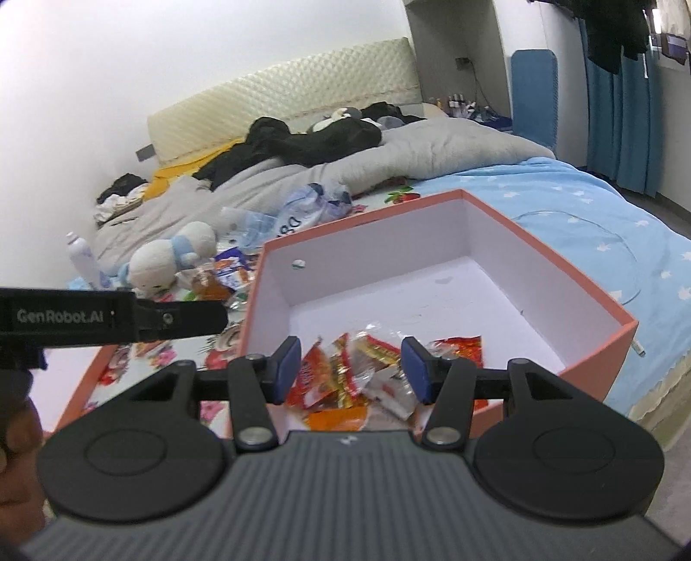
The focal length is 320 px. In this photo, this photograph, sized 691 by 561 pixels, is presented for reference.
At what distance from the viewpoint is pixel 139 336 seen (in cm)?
10.8

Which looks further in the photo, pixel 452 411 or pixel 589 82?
pixel 589 82

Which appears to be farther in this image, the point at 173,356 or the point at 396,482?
the point at 173,356

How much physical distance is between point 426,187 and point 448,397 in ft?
2.468

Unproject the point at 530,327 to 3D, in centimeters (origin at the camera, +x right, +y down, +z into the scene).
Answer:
(21.4, 7.2, 33.6)

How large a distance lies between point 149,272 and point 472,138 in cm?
90.0

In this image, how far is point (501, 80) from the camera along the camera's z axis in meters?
1.527

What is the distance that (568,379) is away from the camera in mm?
160

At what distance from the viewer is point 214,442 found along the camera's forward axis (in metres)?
0.051

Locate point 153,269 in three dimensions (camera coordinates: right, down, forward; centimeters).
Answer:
(-42.6, 0.5, 59.8)

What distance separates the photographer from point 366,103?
1.841 metres

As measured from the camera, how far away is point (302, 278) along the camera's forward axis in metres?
0.483

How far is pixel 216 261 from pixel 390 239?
15.75 inches

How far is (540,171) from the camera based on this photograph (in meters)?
0.701

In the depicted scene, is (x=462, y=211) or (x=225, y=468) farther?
(x=462, y=211)

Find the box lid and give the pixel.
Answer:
(82, 389)

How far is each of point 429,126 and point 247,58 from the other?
1422 millimetres

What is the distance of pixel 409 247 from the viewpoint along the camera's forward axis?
0.481 m
